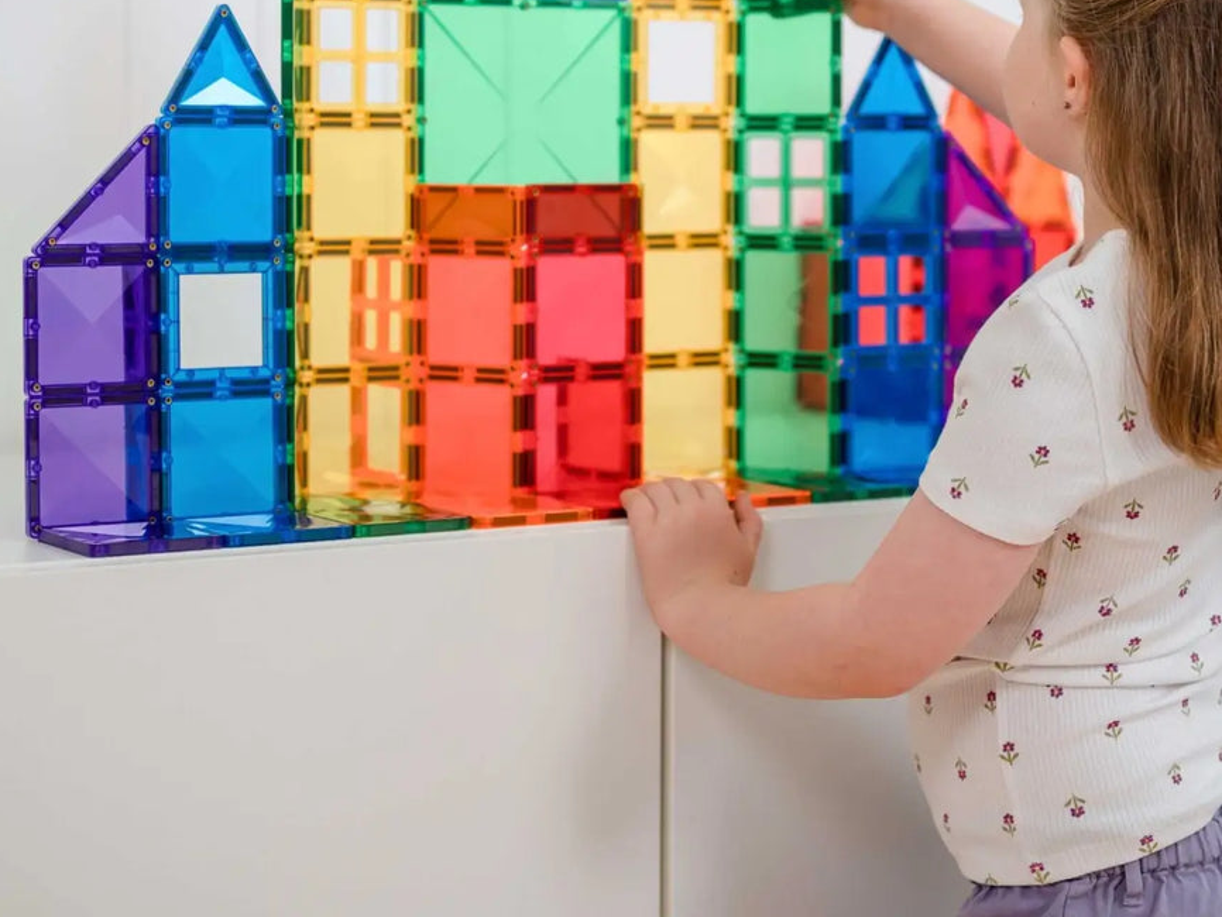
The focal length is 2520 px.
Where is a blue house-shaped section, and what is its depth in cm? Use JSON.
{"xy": [893, 274], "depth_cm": 161.5}
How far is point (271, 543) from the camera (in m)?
1.403
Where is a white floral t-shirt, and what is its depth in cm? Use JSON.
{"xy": [1094, 601], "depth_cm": 140.0}
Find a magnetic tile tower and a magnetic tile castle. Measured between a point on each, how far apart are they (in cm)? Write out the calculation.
Magnetic tile tower: pixel (525, 182), depth ≈ 150.5 cm
Magnetic tile castle: pixel (508, 223), depth ≈ 149.0 cm
Offset across the image ≈ 2.6 cm
Depth offset = 150.5 − 149.0 = 1.5 cm
Total distance = √(offset across the image² + depth offset²) = √(2.6² + 1.5²) = 3.0 cm
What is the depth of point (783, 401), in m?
1.599
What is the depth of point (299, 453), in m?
1.482
